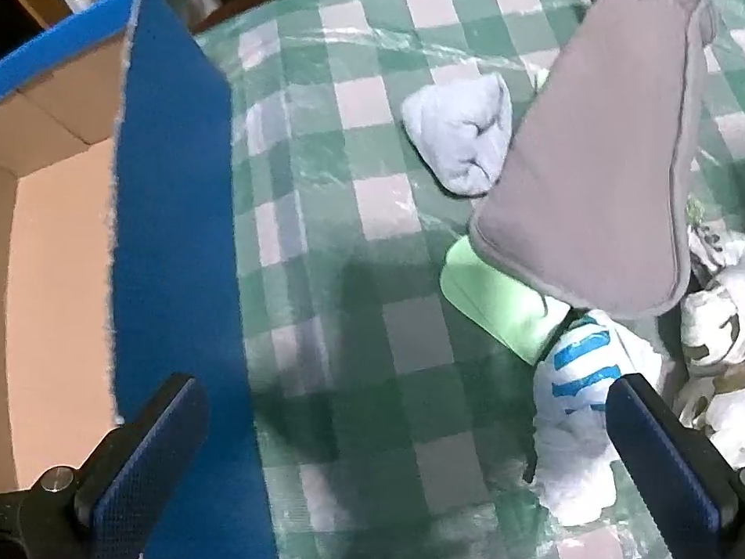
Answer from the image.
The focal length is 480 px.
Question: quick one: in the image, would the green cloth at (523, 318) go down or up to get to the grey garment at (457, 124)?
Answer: up

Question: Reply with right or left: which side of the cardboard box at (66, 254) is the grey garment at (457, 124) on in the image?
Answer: right

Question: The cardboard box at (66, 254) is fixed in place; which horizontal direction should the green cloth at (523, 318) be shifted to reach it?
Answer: left

